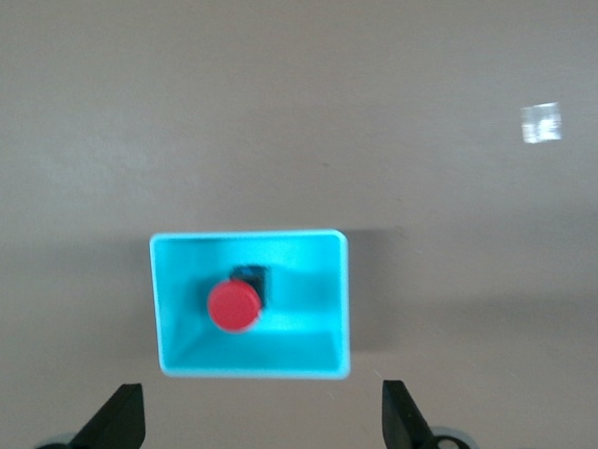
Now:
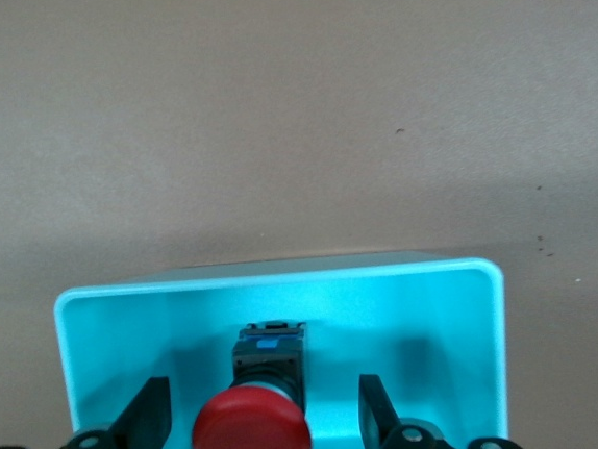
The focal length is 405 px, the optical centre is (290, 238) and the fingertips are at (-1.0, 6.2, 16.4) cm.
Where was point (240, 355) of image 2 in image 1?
[232, 274]
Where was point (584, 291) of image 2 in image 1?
[421, 258]
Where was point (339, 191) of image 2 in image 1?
[291, 194]
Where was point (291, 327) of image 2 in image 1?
[260, 266]
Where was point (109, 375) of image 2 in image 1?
[171, 283]
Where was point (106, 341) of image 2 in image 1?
[169, 265]
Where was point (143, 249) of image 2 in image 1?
[184, 221]
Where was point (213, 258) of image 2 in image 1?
[221, 227]
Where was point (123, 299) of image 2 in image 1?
[176, 244]
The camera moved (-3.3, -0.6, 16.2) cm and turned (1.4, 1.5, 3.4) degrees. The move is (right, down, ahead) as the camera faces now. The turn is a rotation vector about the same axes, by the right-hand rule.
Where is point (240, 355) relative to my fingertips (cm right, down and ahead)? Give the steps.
Same point in image 1: (232, 274)
Lens distortion: small
Without the rotation = (232, 274) rotated by (-1.4, -1.5, -3.4) degrees = (224, 288)
Disparity in y = 288 - 355 = -67 px
Pixels from centre = 288 - 238 = 50 px
Depth = (focal length * move down - pixels from centre * move ahead) / disparity = (405 * (-0.6) - 50 * 16.2) / (-67) = (-243 - 810) / (-67) = -1053 / (-67) = 15.7 cm
Right of the camera = (x - centre x) * depth / focal length = (240 - 290) * 15.7 / 405 = -1.9 cm
Down from the camera = (y - centre y) * depth / focal length = (355 - 238) * 15.7 / 405 = 4.5 cm
Offset = (right, down, depth) - fingertips = (-1.9, 4.5, 15.7) - (-1.0, 6.2, 16.4) = (-0.9, -1.7, -0.7) cm
Between the fingers? maybe
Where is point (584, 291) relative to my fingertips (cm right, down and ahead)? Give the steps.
Same point in image 1: (421, 258)
Lens distortion: small
Without the rotation = (421, 258) rotated by (-1.4, -1.5, -3.4) degrees = (411, 260)
Disparity in x = 411 - 584 = -173 px
Pixels from centre = 411 - 290 = 121 px
Depth = (focal length * move right - pixels from centre * move ahead) / disparity = (405 * (-3.3) - 121 * 16.2) / (-173) = (-1336.5 - 1960.2) / (-173) = -3296.7 / (-173) = 19.1 cm
Right of the camera = (x - centre x) * depth / focal length = (584 - 290) * 19.1 / 405 = 13.9 cm
Down from the camera = (y - centre y) * depth / focal length = (291 - 238) * 19.1 / 405 = 2.5 cm
Offset = (right, down, depth) - fingertips = (13.9, 2.5, 19.1) - (-1.0, 6.2, 16.4) = (14.9, -3.7, 2.7) cm
Between the fingers? no
